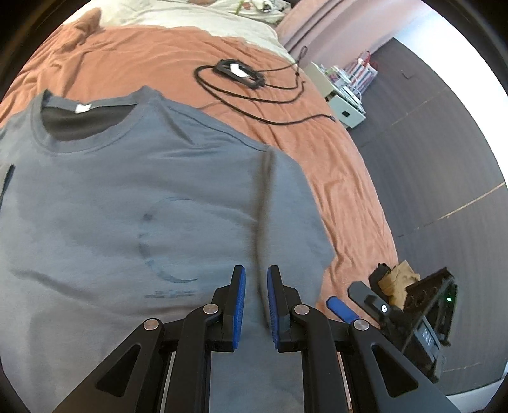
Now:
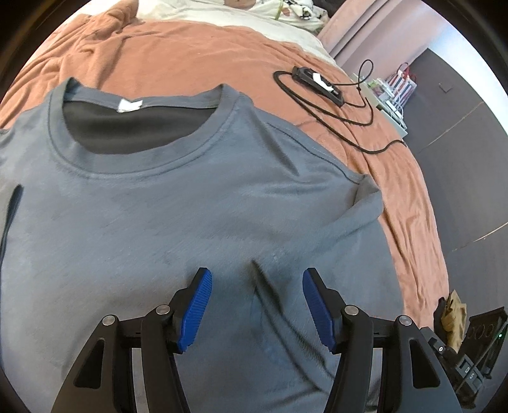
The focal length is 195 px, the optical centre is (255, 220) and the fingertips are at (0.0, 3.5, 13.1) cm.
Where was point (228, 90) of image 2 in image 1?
[145, 90]
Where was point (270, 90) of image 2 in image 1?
[183, 84]
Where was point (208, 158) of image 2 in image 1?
[128, 137]
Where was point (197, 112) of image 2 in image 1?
[125, 108]
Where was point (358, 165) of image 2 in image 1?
[260, 134]
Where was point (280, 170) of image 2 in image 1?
[178, 141]
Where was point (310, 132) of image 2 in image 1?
[211, 112]
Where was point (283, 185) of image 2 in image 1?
[178, 151]
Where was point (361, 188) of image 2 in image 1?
[267, 154]
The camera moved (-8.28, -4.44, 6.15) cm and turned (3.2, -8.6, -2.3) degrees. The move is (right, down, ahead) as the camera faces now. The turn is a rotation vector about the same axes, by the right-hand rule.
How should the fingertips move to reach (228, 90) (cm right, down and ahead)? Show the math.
In image 1: (145, 90)
Lens distortion: too large to triangulate
Depth ≈ 16.0 cm
Right of the camera ≈ -2.7 cm
Down from the camera ≈ -12.8 cm
Offset = (right, down, depth) − fingertips = (-2.7, -12.8, 16.0) − (0.0, 3.5, 13.1) = (-2.7, -16.3, 2.9) cm
Between the fingers? no
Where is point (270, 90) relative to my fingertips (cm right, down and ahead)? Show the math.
In image 1: (183, 84)
Lens distortion: too large to triangulate
Depth ≈ 20.0 cm
Right of the camera ≈ 1.9 cm
Down from the camera ≈ -15.9 cm
Offset = (right, down, depth) − fingertips = (1.9, -15.9, 20.0) − (0.0, 3.5, 13.1) = (1.9, -19.4, 6.9) cm
Between the fingers? no
